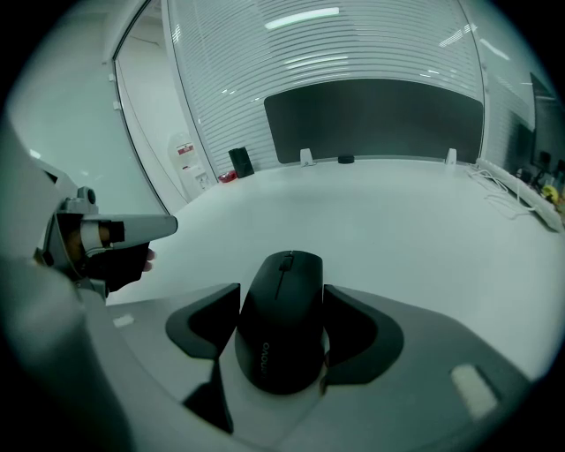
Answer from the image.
[request] The black computer mouse at <280, 318> or the dark divider panel at <372, 120>: which one is farther away from the camera?
[reply] Checking the black computer mouse at <280, 318> against the dark divider panel at <372, 120>, the farther from the camera turns out to be the dark divider panel.
[request] How far does the camera sit from pixel <220, 241> in m?
[reply] Judging by eye, pixel <220, 241> is 0.21 m from the camera.
[request] How far does pixel <267, 272> lie from the point of view of this shot in m?
[reply] Looking through the camera, pixel <267, 272> is about 0.11 m away.
[request] Depth of pixel <391, 166> from the viewer in m?
[reply] Pixel <391, 166> is at a depth of 0.29 m.
[request] Estimate how far from the lens pixel <313, 269> is. Report lengths in m.
[reply] Pixel <313, 269> lies at roughly 0.11 m from the camera.
